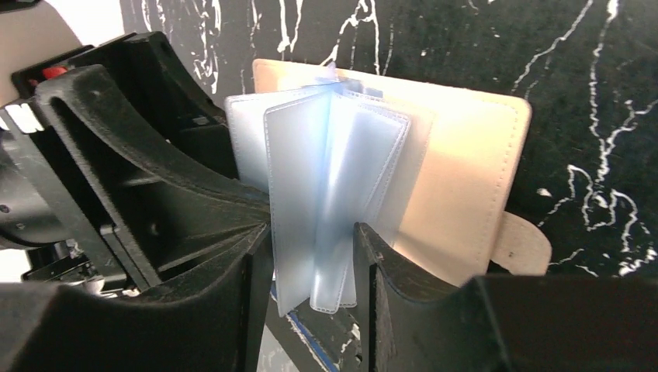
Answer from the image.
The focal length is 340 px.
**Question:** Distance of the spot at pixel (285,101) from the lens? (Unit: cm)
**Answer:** 12.5

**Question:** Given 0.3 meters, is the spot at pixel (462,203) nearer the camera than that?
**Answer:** Yes

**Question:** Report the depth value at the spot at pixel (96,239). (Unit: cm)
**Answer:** 12.9

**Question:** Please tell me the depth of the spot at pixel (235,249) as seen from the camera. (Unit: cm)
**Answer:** 10.4

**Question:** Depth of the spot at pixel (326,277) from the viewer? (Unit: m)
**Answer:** 0.162

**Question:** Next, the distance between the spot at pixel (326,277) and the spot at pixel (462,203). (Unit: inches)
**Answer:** 2.9

